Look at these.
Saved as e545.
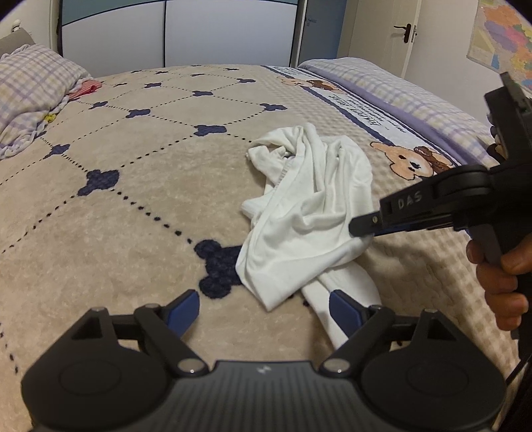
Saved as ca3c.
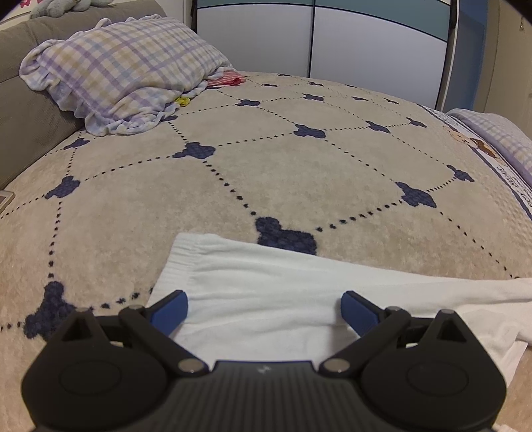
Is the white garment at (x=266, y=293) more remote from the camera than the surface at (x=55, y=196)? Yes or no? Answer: No
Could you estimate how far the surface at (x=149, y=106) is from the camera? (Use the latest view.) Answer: Roughly 45.2 centimeters
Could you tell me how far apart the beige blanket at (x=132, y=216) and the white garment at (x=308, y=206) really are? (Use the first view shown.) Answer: Roughly 17.2 centimeters
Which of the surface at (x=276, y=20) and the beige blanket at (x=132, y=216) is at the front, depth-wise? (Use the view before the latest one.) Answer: The beige blanket at (x=132, y=216)
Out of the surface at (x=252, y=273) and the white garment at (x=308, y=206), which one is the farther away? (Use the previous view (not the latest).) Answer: The white garment at (x=308, y=206)
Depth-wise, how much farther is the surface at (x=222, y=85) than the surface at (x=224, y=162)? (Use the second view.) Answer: Roughly 40.2 centimeters
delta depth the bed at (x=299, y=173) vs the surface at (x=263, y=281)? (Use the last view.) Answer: Roughly 13.1 centimeters
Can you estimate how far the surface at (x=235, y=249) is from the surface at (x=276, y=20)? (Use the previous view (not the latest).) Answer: Roughly 174.2 centimeters
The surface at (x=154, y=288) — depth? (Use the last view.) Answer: Roughly 15.6 centimeters
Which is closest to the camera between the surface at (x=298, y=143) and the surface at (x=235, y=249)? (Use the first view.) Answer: The surface at (x=235, y=249)
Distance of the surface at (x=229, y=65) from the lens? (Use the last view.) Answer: Roughly 80.9 centimeters
